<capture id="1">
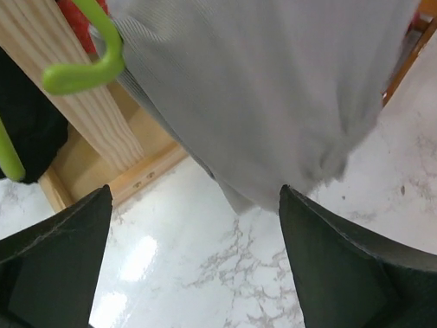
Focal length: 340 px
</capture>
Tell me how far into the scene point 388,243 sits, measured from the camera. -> ~9.1 cm
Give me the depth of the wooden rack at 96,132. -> ~34.4 cm
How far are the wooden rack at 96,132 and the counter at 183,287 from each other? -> ~23.0 cm
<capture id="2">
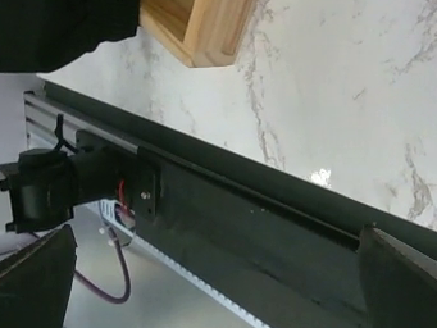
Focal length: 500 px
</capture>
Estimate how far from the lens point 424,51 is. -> ~31.7 cm
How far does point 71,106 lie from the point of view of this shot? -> ~74.5 cm
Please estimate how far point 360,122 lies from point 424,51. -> ~6.7 cm
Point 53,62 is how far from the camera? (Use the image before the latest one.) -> ~24.7 cm
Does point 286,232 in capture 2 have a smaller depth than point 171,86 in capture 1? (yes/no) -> no
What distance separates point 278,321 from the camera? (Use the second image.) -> ~46.2 cm
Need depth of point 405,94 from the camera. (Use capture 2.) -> ~33.2 cm
